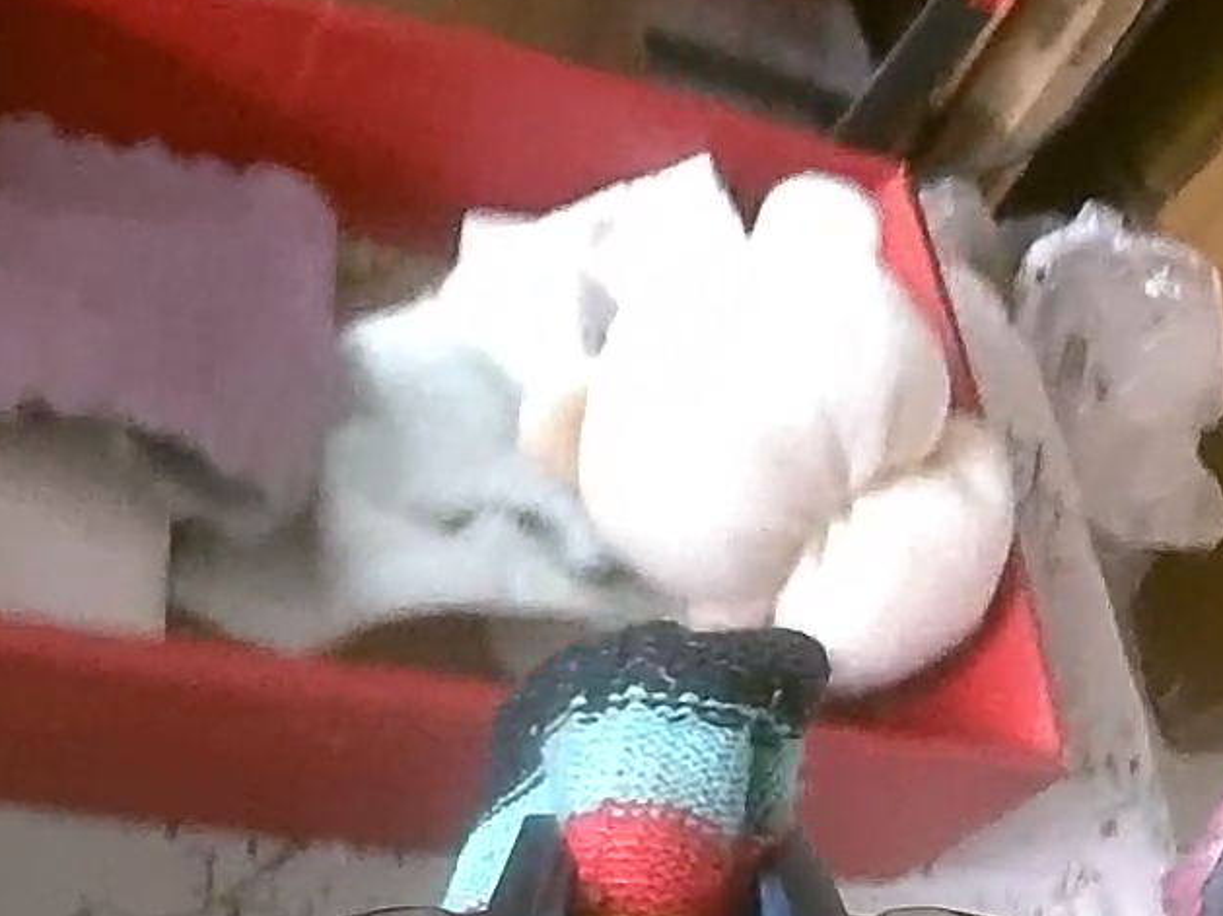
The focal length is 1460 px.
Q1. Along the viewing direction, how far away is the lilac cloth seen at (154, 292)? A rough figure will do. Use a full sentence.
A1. In this image, the depth of the lilac cloth seen at (154, 292) is roughly 31 centimeters.

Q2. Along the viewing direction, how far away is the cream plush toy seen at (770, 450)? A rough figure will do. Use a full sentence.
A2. In this image, the depth of the cream plush toy seen at (770, 450) is roughly 29 centimeters.

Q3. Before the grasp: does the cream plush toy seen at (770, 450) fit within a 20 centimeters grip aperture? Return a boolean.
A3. True

